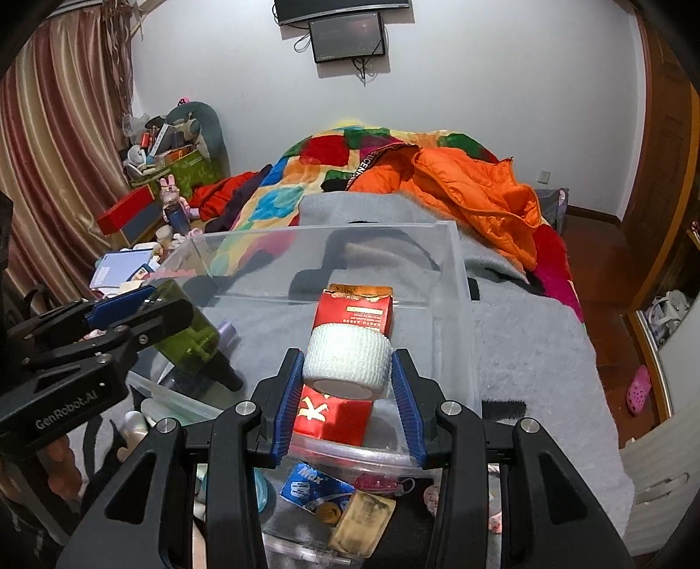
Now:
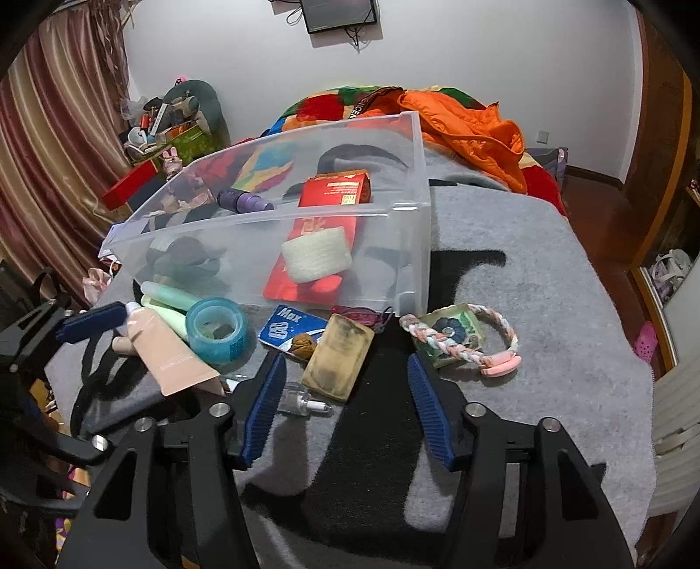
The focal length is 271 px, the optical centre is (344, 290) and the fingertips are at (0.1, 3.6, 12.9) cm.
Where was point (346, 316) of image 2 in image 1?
[370, 487]
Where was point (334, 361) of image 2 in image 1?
[360, 532]
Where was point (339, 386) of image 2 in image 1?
[364, 549]
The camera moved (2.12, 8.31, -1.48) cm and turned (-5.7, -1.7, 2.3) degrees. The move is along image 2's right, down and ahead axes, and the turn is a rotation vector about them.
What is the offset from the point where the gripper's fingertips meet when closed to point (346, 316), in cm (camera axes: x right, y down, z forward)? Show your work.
Same point in image 1: (370, 487)
Lens distortion: too large to triangulate
Estimated depth ~ 14.9 cm
Right of the camera = (x - centre x) * depth / focal length = (346 - 344) * 14.9 / 271 = 0.1 cm
Down from the camera = (y - centre y) * depth / focal length = (316 - 290) * 14.9 / 271 = 1.4 cm
From the fingertips = (right, down, depth) - fingertips = (0.1, 1.4, 14.9) - (0.1, 3.6, 12.9) = (0.0, -2.2, 2.0) cm
Between the fingers? no
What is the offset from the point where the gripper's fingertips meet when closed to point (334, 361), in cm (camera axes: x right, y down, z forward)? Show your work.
Same point in image 1: (360, 532)
Lens distortion: too large to triangulate
Estimated depth ~ 12.8 cm
Right of the camera = (x - centre x) * depth / focal length = (334 - 344) * 12.8 / 271 = -0.5 cm
Down from the camera = (y - centre y) * depth / focal length = (361 - 290) * 12.8 / 271 = 3.4 cm
From the fingertips = (right, down, depth) - fingertips = (-0.5, 3.4, 12.8) - (0.1, 3.6, 12.9) = (-0.6, -0.2, -0.1) cm
Between the fingers? yes
